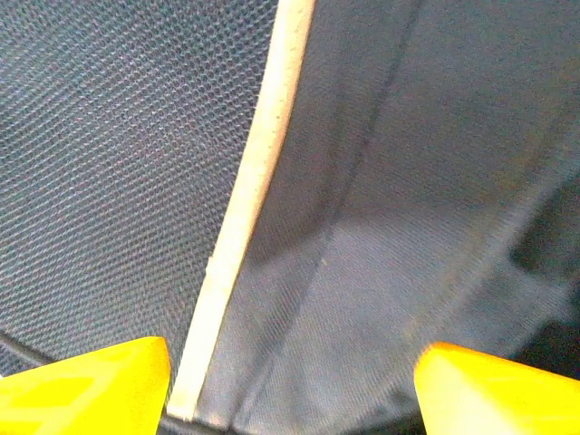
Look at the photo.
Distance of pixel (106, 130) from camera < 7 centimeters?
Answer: no
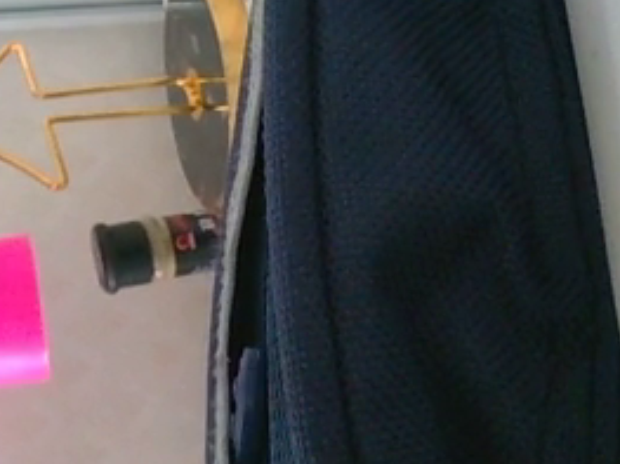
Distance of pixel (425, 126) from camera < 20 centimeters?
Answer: yes
